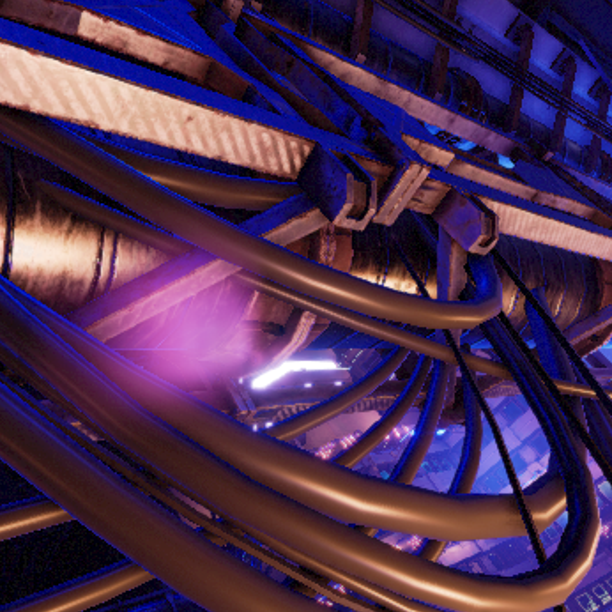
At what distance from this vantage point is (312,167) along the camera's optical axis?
261 centimetres

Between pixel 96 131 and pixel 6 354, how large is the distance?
1.18 m

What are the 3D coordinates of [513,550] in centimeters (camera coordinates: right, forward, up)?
(1463, 4067, -1763)

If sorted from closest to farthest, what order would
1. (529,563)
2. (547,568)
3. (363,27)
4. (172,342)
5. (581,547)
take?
1. (547,568)
2. (581,547)
3. (172,342)
4. (363,27)
5. (529,563)

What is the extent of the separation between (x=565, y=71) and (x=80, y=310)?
10124 mm

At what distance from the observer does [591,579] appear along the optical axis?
123ft

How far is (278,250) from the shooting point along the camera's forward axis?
2.06m

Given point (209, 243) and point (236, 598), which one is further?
point (209, 243)

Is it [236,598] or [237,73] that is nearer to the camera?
[236,598]

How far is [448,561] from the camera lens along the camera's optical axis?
3510 cm

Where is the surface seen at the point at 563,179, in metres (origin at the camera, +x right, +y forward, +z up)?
(2.99, 7.20, 1.45)

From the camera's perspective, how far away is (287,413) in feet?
14.2

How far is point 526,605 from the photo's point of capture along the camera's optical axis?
1762mm

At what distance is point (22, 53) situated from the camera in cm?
172

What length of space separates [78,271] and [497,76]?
8.98 m

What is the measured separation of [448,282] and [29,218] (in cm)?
248

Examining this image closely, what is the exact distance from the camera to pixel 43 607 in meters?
1.97

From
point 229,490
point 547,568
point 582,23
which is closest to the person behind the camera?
point 229,490

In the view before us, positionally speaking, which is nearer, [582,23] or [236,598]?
[236,598]

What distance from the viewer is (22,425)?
178cm

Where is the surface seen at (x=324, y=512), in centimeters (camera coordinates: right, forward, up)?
(6, 212, -79)

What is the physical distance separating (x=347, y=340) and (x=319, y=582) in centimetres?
228

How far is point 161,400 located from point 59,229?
1048mm
